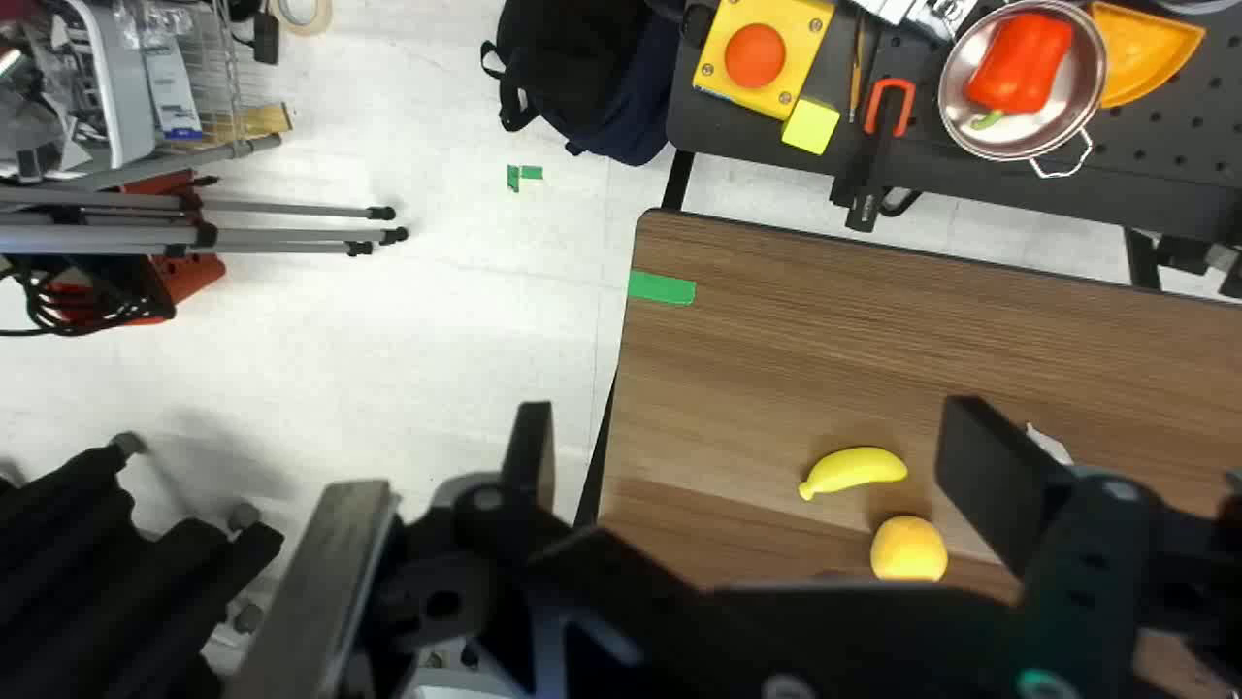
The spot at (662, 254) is 0 millimeters above the tabletop.
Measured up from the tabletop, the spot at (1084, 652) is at 553 millimeters.
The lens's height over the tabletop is 616 millimeters.
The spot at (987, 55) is 19 millimeters above the tabletop.
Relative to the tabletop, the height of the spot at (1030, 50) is 40 millimeters.
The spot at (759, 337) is 0 millimeters above the tabletop.
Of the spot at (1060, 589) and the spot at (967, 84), the spot at (967, 84) is lower.
